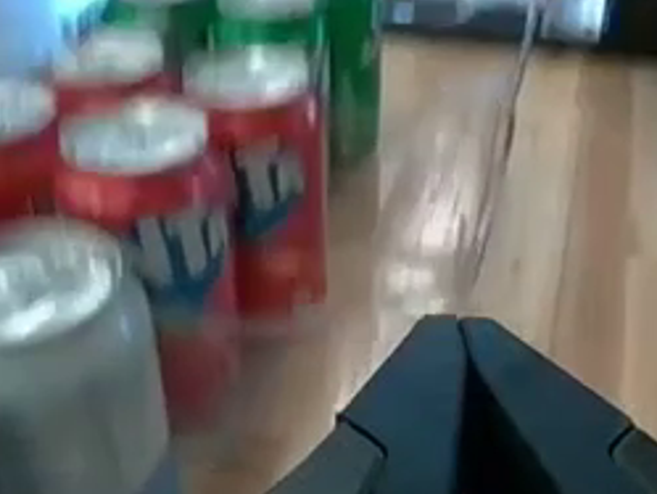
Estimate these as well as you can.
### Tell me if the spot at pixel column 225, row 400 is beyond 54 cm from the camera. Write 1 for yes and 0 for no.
0

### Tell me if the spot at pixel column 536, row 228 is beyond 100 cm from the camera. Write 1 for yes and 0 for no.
0

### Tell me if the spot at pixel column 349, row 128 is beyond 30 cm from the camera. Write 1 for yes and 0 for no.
1

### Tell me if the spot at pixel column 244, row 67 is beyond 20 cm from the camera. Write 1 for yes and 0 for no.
1

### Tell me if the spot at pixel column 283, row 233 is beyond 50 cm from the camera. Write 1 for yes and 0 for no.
0

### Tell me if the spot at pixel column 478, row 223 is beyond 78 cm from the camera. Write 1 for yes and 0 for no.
0

